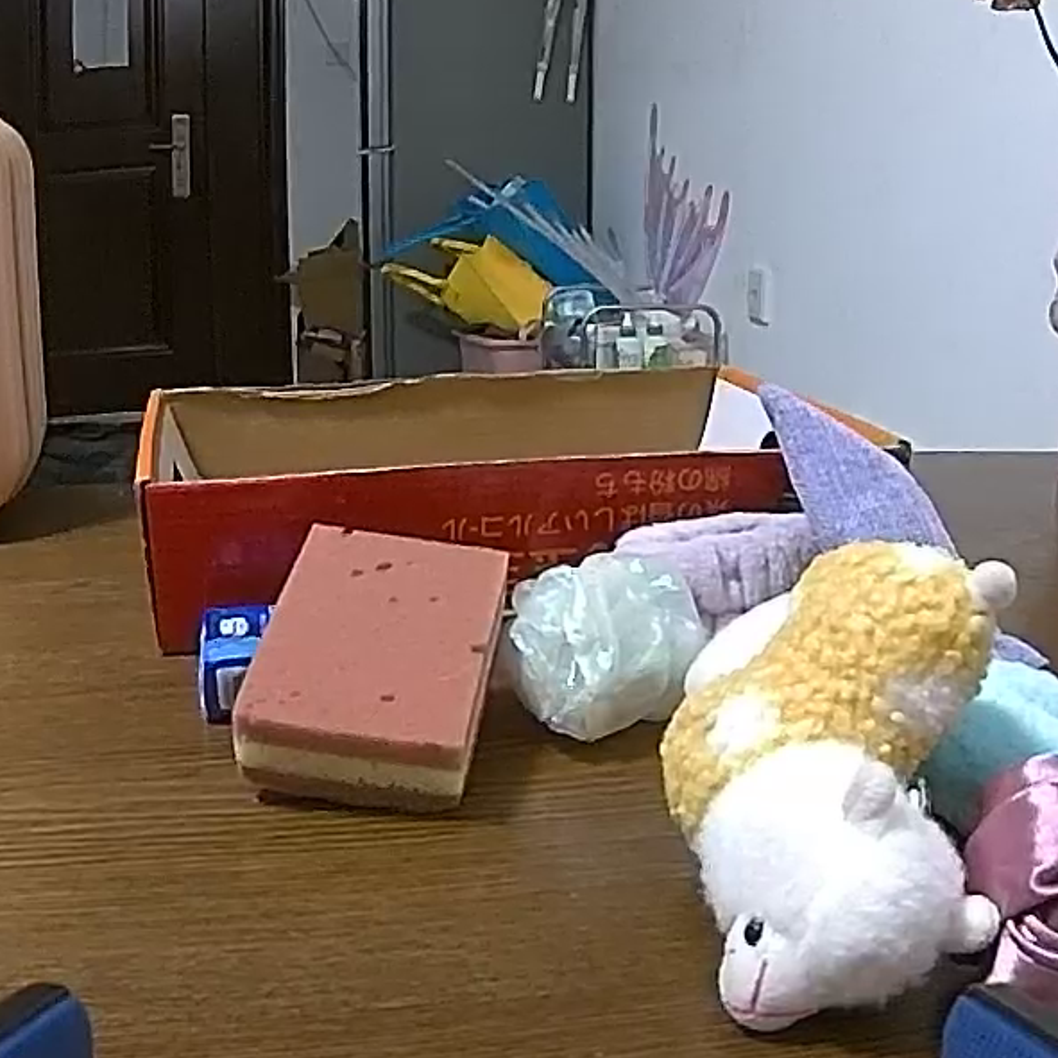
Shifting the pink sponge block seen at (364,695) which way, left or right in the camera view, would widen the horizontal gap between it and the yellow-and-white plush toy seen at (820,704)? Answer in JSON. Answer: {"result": "left"}
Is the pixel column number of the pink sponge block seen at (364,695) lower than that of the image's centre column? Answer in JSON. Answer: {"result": "yes"}
